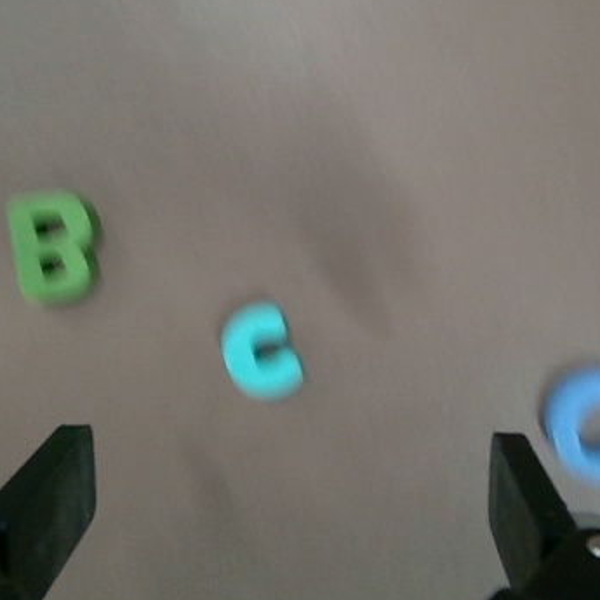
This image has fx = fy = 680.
If you had to point to where the small green letter at (x=54, y=226) isn't, would you point right or left of centre?
right

If someone viewed this photo upside down, would the small green letter at (x=54, y=226) look lower than the teal letter at (x=263, y=366) to them?
yes

After img = np.flipud(img), which side of the teal letter at (x=263, y=366) is the small green letter at (x=54, y=226) on, left or right?
left

If you slide a card upward over the picture from the bottom, which of the small green letter at (x=54, y=226) or the teal letter at (x=263, y=366) disappears sooner?
the teal letter

